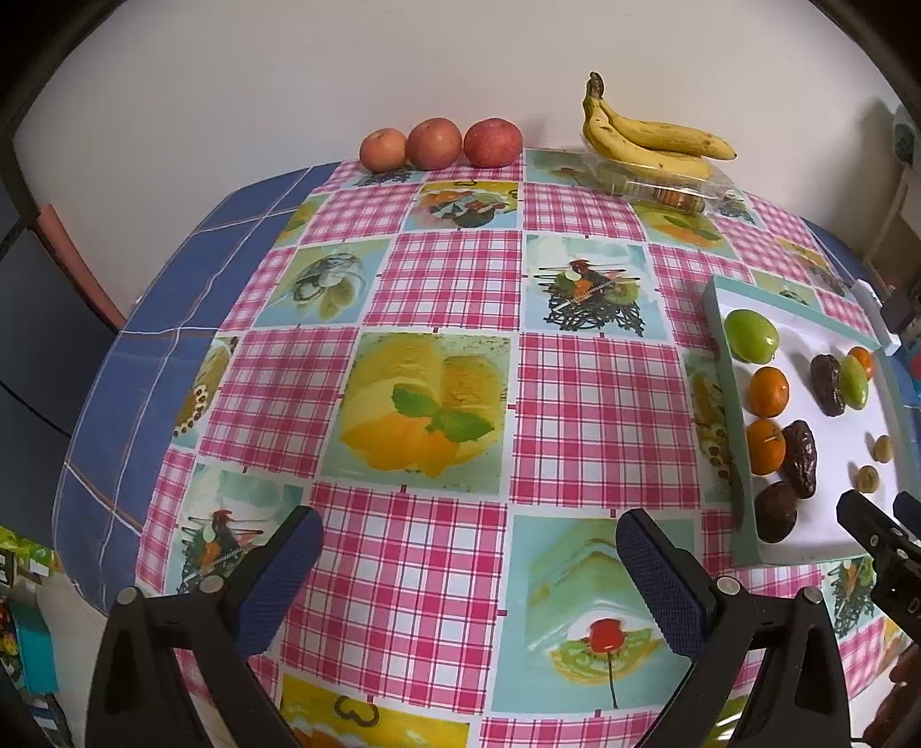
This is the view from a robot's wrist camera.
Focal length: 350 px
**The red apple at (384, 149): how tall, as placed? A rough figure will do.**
2 inches.

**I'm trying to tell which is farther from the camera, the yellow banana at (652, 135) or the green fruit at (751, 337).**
The yellow banana.

